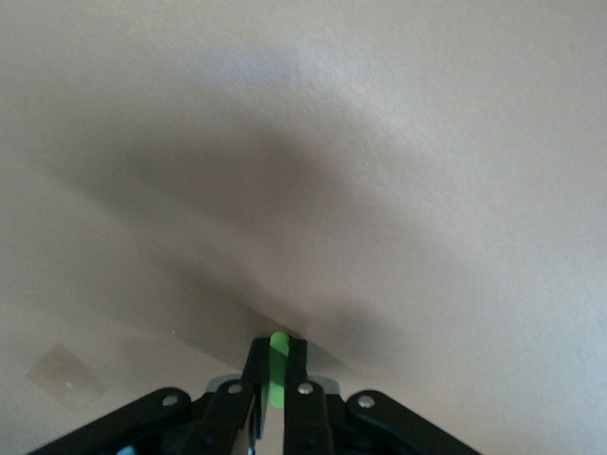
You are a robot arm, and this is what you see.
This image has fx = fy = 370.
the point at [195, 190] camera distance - 13.9 cm
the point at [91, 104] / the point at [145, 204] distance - 4.0 cm
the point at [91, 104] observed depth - 13.0 cm
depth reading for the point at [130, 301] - 15.0 cm
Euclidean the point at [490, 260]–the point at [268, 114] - 10.6 cm
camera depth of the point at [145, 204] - 14.0 cm
